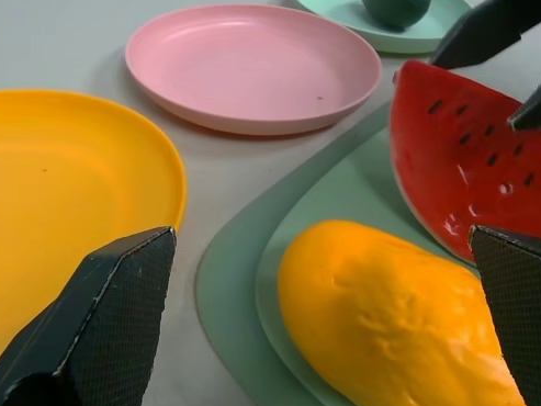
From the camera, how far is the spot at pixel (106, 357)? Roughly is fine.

The spot at pixel (106, 357) sits 7 centimetres from the camera.

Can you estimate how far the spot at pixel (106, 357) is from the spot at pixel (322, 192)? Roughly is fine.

From the spot at pixel (322, 192) to the spot at pixel (106, 357) it is 18 centimetres.

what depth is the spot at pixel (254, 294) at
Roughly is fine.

The depth of the spot at pixel (254, 294) is 19 centimetres.

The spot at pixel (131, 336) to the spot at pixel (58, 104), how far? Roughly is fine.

A straight line from the spot at pixel (131, 336) to the spot at pixel (58, 104) would be 23 centimetres long.

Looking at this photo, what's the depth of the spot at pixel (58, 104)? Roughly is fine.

The camera sees the spot at pixel (58, 104) at a depth of 27 centimetres.

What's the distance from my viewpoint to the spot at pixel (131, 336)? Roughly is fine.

The camera's distance to the spot at pixel (131, 336) comes out to 8 centimetres.

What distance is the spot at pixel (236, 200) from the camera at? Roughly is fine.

The spot at pixel (236, 200) sits 24 centimetres from the camera.

